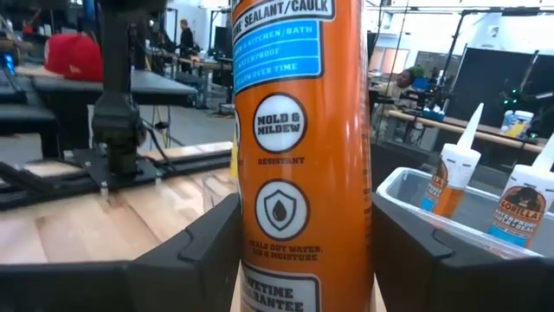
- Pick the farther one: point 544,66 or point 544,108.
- Point 544,66.
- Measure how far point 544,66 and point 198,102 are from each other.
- 16.6 feet.
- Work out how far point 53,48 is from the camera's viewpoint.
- 2.6 feet.
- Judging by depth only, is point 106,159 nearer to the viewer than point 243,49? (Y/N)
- N.
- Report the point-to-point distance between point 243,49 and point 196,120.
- 14.7 feet.
